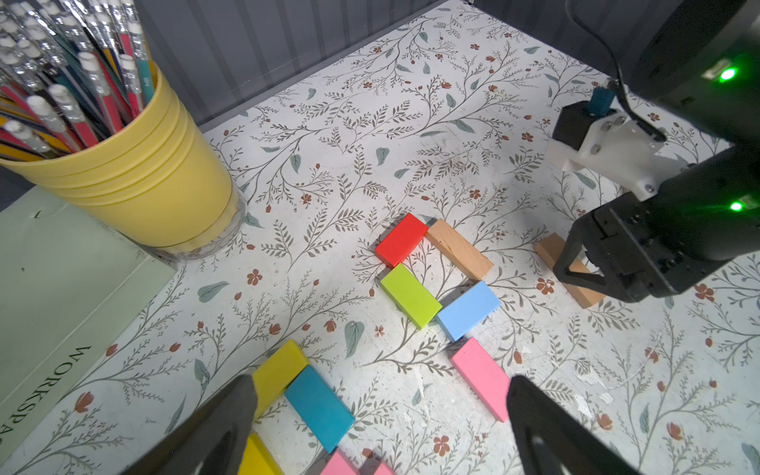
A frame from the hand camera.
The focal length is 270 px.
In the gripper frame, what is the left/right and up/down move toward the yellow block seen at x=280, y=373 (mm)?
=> left by 89 mm, down by 122 mm
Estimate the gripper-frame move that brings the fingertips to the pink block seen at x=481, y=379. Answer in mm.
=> right by 90 mm, down by 123 mm, forward by 94 mm
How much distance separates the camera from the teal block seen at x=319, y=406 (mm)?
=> 227 mm
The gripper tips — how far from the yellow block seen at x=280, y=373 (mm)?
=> 181 mm
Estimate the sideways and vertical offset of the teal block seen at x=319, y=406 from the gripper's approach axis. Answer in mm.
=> left by 51 mm, down by 136 mm
